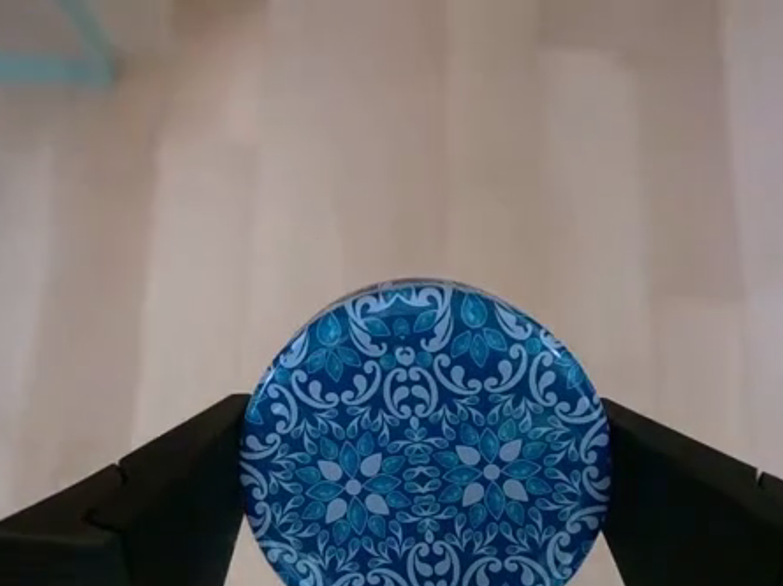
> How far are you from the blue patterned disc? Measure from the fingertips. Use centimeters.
1.7 cm
